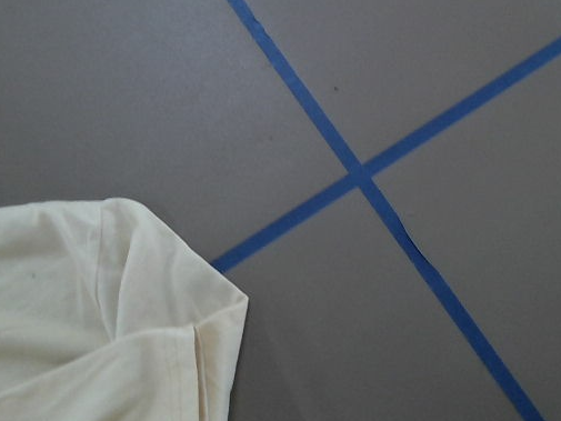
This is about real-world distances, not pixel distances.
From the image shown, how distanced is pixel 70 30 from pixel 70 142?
0.08 metres

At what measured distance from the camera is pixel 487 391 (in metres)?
0.29

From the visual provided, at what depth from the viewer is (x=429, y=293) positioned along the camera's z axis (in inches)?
12.10

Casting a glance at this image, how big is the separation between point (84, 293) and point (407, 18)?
276 mm

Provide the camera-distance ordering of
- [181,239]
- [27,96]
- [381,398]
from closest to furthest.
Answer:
[381,398], [181,239], [27,96]

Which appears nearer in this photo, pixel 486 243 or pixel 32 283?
pixel 32 283

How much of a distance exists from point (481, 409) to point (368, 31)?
24.6cm

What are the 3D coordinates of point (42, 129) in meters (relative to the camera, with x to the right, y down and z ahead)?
(-0.155, -0.053, 0.333)

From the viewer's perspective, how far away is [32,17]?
1.158 feet

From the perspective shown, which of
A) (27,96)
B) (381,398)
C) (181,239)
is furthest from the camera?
(27,96)

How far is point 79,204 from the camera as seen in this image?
0.32 m

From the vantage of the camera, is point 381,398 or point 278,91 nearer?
point 381,398

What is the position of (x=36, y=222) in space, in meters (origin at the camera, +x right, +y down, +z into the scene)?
(-0.147, 0.007, 0.308)

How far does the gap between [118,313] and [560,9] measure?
35.3 centimetres

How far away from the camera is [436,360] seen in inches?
11.76

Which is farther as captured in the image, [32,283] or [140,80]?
[140,80]

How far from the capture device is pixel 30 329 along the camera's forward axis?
0.945 ft

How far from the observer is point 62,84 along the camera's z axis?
341 mm

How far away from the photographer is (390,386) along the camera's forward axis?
0.970 ft

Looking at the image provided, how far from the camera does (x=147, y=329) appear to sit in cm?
29.9

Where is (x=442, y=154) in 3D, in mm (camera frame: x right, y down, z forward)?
(103, -35, 328)

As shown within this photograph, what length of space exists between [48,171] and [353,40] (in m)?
0.22
